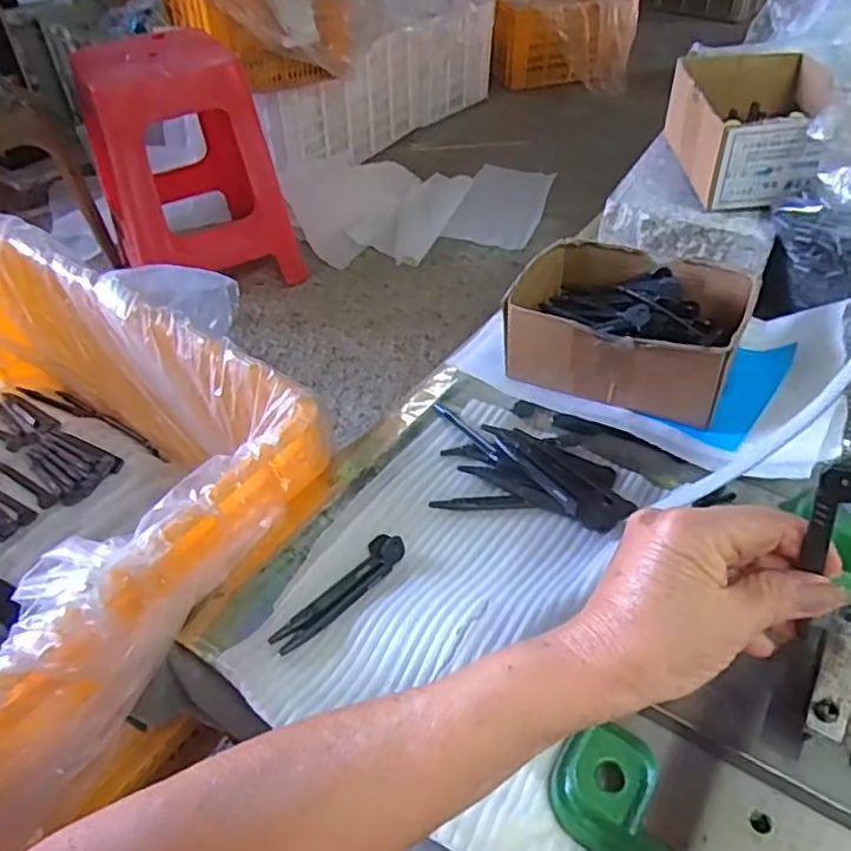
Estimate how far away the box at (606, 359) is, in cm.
52.9
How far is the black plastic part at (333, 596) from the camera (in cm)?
41.8
